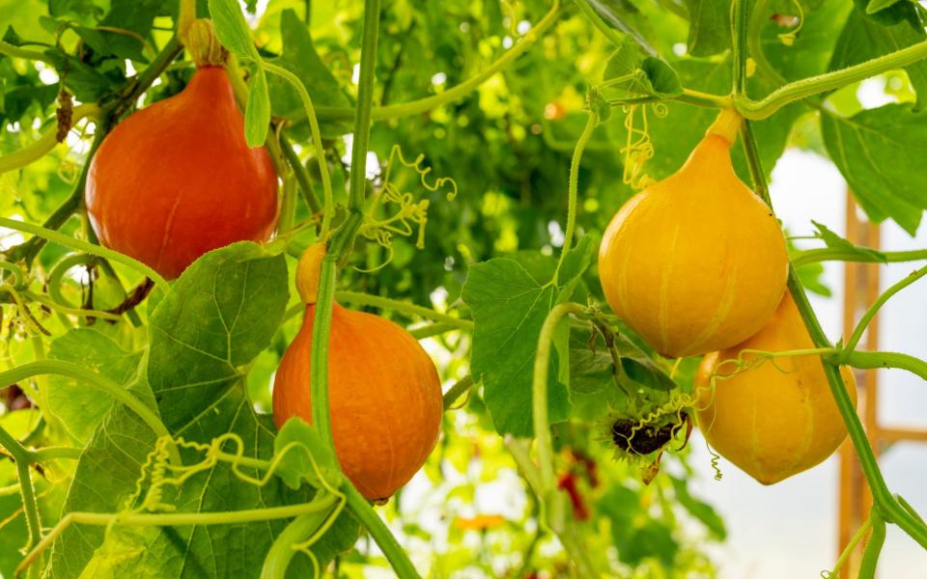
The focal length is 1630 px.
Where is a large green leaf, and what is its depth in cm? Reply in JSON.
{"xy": [511, 343], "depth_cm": 137.8}
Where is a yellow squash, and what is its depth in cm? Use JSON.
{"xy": [695, 254], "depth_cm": 130.5}
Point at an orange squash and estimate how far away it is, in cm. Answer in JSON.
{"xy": [364, 391], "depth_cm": 129.7}
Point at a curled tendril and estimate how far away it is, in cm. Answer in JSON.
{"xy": [209, 461], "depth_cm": 120.1}
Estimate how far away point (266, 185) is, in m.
1.466
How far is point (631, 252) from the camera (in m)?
1.325
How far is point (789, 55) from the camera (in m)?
2.044
